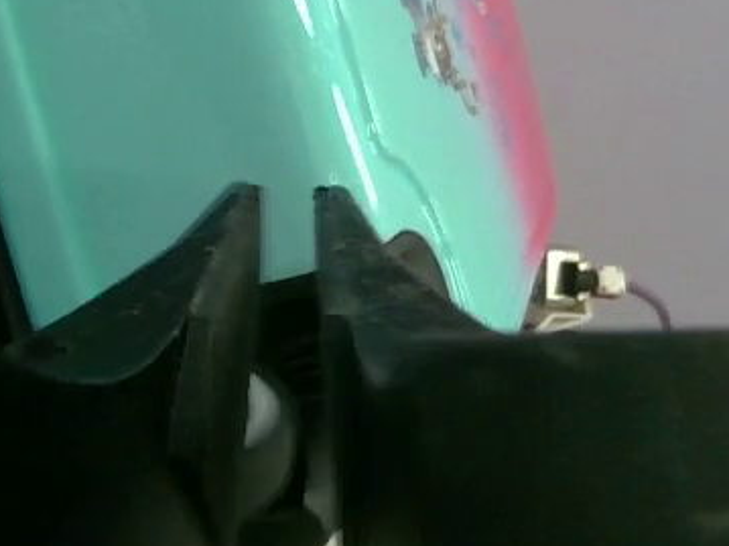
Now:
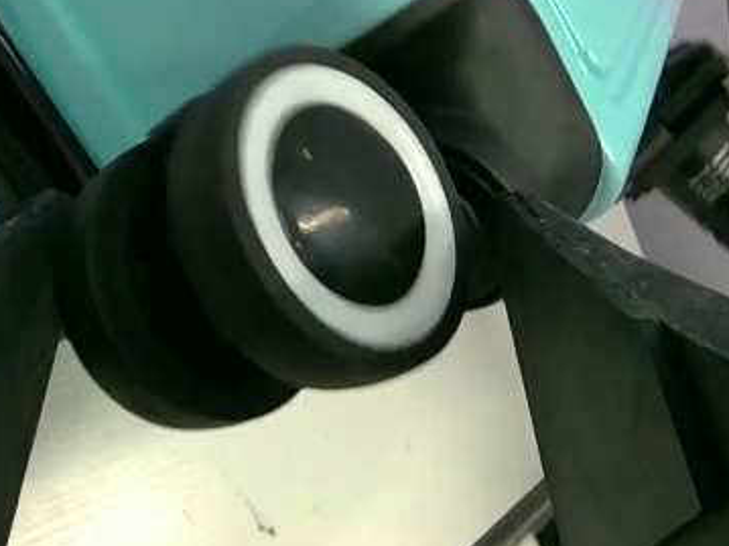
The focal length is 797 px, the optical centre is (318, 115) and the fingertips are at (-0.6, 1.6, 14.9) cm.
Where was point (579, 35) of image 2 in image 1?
[470, 302]
